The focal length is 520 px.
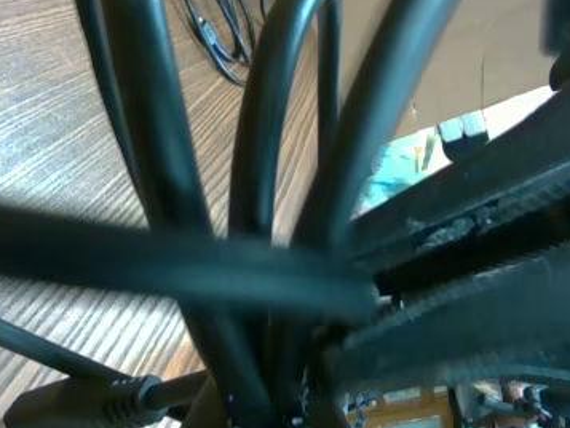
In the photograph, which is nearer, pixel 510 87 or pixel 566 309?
pixel 566 309

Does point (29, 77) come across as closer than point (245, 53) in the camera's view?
Yes

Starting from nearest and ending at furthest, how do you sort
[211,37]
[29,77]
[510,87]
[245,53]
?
[29,77] → [211,37] → [245,53] → [510,87]

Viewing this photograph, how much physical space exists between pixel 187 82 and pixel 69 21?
0.407 feet

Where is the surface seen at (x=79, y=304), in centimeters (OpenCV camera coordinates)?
(-10.2, 4.5, 25.3)

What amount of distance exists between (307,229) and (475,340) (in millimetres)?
23

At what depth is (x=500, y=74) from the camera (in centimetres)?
83.9

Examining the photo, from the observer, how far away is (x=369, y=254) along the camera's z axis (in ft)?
0.213

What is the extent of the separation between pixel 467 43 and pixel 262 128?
84.1cm

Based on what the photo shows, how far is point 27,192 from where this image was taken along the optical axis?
0.795 feet

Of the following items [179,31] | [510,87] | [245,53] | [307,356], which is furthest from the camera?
[510,87]

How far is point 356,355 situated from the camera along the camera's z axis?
64mm

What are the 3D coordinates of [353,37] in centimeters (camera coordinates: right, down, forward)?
(11.2, -29.0, 84.8)

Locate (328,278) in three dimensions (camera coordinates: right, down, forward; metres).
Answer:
(0.005, 0.008, 0.061)

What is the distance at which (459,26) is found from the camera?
0.811 meters

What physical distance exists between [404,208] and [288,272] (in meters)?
0.017

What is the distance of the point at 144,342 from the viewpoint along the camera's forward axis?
0.953 feet

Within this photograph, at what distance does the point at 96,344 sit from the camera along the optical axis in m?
0.258

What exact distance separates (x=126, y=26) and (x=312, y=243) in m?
0.032

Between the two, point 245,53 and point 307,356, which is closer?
point 307,356

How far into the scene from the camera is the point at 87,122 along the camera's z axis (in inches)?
11.56

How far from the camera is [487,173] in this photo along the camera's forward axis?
61 millimetres

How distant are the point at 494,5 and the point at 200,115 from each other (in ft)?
1.897
